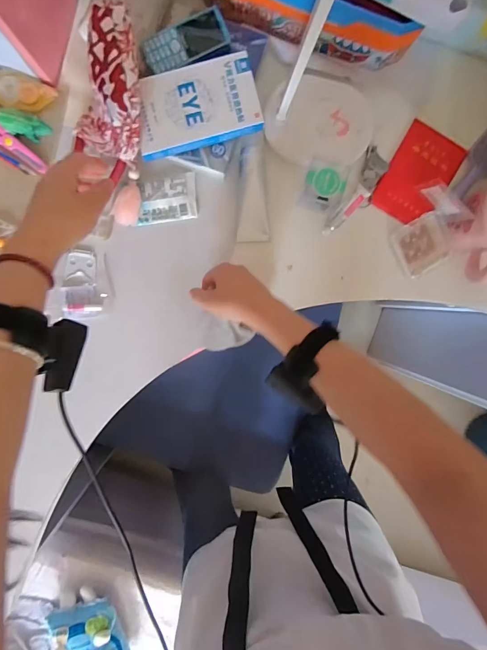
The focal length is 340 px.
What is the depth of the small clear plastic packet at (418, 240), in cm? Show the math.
Endpoints: (397, 258), (450, 228)
True span: about 9.5 cm
Apparent span = sqrt((450 - 397)^2 + (258 - 228)^2) = 61 px
Distance = focal length * true span / apparent span = 340 * 9.5 / 61 = 53.0 cm
